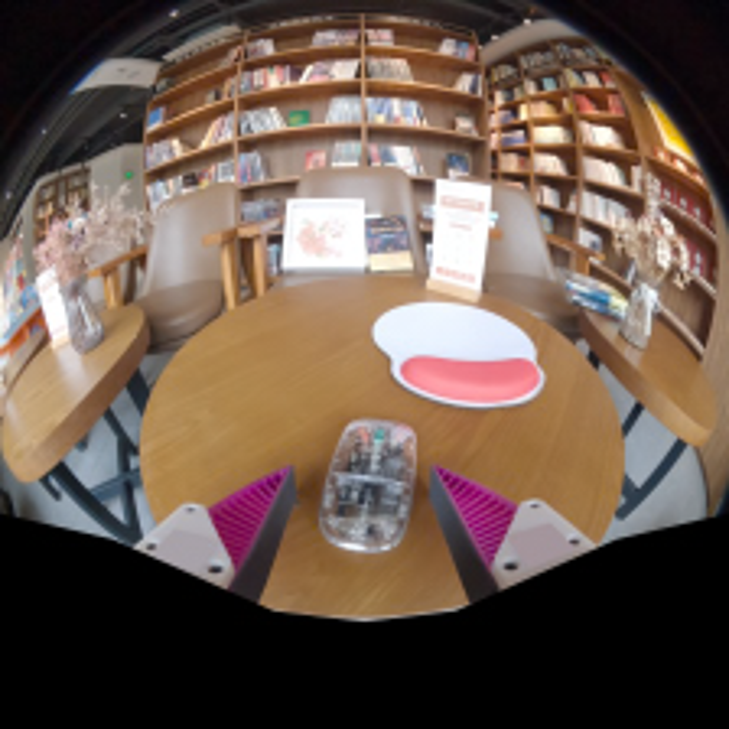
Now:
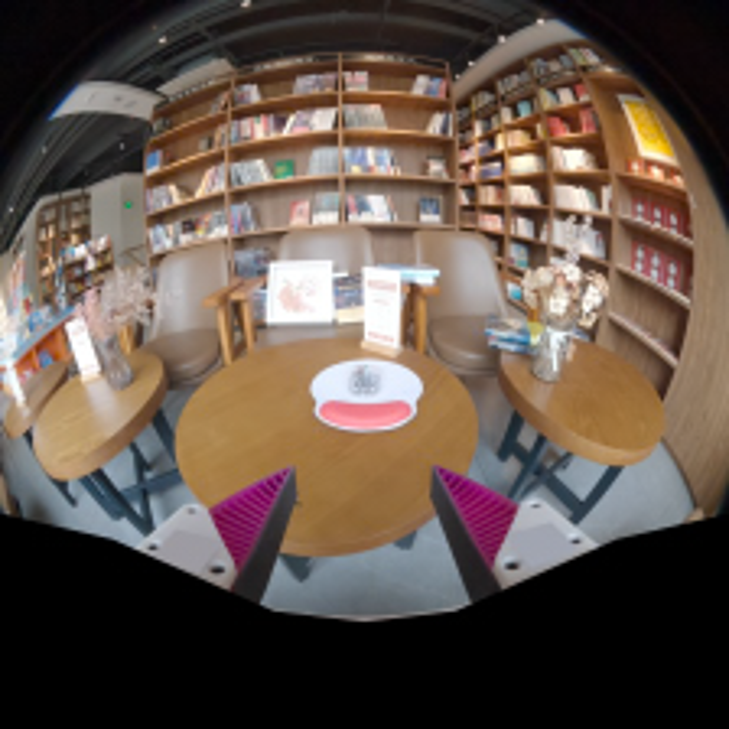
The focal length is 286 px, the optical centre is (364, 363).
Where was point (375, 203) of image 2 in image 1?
[401, 154]
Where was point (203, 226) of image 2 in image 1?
[207, 179]
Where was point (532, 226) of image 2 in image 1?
[558, 196]
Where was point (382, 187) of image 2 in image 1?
[407, 140]
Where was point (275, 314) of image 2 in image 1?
[292, 258]
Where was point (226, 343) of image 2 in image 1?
[230, 289]
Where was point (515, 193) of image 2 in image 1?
[541, 162]
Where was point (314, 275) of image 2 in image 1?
[341, 214]
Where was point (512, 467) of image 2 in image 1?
hidden
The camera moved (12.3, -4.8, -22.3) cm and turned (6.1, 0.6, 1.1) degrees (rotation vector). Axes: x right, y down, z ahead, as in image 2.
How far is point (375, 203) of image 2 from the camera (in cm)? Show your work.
Match in image 1: (401, 154)
Lens distortion: too large to triangulate
Estimated depth ≈ 191.4 cm
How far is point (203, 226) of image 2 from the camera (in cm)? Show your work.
Match in image 1: (207, 179)
Lens distortion: too large to triangulate
Estimated depth ≈ 191.3 cm
